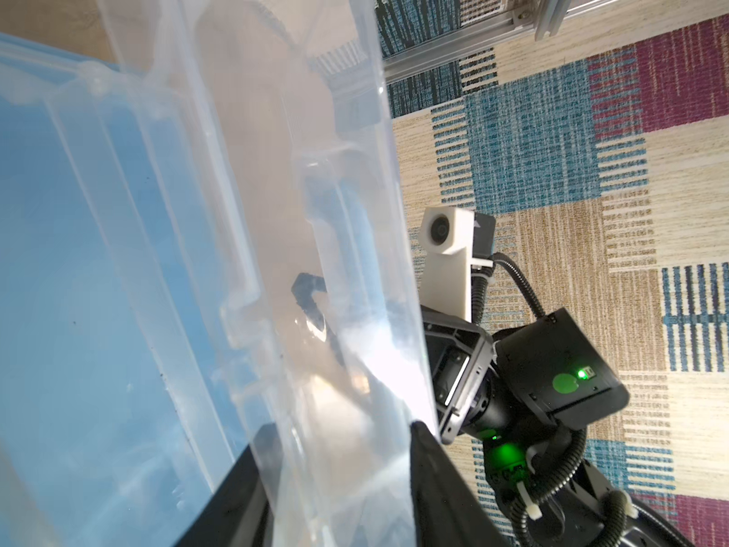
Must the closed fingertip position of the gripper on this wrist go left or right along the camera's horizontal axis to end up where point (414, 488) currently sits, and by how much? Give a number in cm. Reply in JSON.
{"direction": "right", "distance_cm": 2.1}

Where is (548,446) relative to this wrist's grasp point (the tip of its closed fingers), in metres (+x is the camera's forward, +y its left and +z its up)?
(0.137, -0.139, -0.067)

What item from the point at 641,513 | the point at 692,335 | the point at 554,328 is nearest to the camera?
the point at 554,328

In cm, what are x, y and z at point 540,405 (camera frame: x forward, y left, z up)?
(23.1, -12.5, -8.8)

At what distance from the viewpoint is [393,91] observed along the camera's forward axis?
0.627 metres

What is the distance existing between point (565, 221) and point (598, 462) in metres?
0.417

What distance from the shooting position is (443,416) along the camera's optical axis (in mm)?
172

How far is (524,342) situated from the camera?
0.779 feet

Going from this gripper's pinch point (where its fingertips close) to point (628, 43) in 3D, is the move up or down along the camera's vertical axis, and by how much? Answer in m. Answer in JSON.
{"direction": "up", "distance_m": 0.387}

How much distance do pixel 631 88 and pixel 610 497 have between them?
55.7 cm

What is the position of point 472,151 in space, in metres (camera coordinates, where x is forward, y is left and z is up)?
(0.595, -0.204, 0.220)

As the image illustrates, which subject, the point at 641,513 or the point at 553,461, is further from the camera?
the point at 641,513

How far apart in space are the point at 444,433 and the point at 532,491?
0.363ft

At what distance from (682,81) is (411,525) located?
2.285 ft

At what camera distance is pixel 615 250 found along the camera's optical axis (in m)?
0.546

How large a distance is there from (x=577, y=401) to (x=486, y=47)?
0.581 metres

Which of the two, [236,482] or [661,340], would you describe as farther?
[661,340]

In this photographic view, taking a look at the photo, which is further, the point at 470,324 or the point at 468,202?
the point at 468,202

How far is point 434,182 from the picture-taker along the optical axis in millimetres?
625

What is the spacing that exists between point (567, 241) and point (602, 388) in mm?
423

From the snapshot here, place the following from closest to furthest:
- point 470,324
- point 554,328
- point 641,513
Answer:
point 470,324 → point 554,328 → point 641,513

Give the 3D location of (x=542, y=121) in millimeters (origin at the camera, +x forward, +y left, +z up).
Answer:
(553, -310, 251)

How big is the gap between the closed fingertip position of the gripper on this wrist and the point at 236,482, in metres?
0.035

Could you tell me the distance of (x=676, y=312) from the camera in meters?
0.530

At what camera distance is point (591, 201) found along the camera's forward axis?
1.793ft

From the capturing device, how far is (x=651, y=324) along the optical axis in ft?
1.784

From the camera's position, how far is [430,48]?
0.572m
